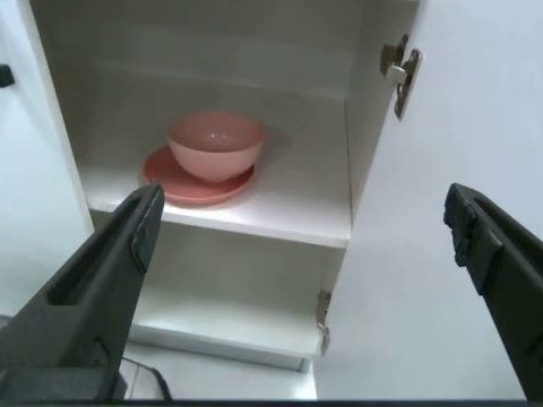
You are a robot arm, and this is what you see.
Quick one: depth of the open cupboard at [294, 68] (inches)?
=> 33.5 inches
what's the real distance the spot at [259, 105] to the spot at [260, 130]
In inches, please.
=> 9.3 inches
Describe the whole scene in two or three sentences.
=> A white cupboard stands open, with a pink bowl and plate stacked on its upper shelf. The shelf space below them looks empty. Dark gripper fingers reach in from the left and right sides of the view.
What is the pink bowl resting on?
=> The pink bowl is resting on a pink plate.
Camera distance of the spot at [259, 105] (inches)?
=> 30.4 inches
How far is the spot at [437, 378] from where the picture was taken (inches)?
=> 10.0 inches
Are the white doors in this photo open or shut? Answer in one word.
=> Open
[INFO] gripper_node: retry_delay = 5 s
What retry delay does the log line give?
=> The log line gives a retry delay of 5 s.
